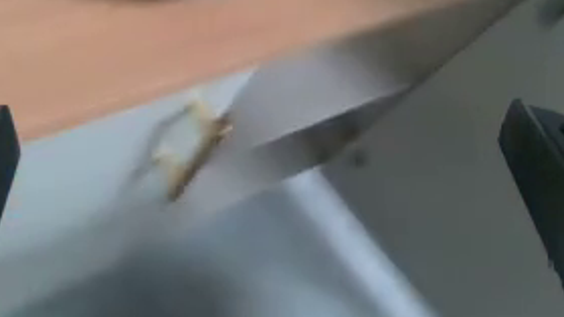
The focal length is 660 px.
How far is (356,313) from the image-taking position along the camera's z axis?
1.168 meters

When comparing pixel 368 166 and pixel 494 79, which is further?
pixel 368 166

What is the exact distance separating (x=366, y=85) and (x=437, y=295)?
0.381 meters

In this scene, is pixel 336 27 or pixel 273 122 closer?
pixel 336 27

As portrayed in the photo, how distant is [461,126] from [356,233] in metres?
0.441

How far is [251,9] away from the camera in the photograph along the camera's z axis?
1.076 ft

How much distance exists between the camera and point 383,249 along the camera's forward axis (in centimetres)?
107.4

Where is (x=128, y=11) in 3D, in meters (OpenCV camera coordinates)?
(-0.072, -0.069, 0.300)

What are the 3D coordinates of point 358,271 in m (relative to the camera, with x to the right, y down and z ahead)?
(0.133, 0.202, 1.197)

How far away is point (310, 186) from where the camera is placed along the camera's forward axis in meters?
1.217

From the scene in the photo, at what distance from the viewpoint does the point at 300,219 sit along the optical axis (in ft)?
3.893

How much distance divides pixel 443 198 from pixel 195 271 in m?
0.416

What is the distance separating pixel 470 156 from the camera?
84.3cm

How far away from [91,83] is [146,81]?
0.024m

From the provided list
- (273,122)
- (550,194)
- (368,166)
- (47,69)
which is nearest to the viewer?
(550,194)

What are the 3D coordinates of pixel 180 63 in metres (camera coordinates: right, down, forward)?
(-0.047, -0.044, 0.298)

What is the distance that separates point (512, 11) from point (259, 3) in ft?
1.485

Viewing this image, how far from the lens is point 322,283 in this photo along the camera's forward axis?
116.2 centimetres

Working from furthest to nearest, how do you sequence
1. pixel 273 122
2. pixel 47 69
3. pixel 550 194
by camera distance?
pixel 273 122
pixel 47 69
pixel 550 194

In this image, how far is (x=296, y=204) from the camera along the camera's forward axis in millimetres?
1192

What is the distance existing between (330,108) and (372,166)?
0.729ft

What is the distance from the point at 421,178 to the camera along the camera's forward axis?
93.0 cm

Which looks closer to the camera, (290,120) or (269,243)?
(290,120)
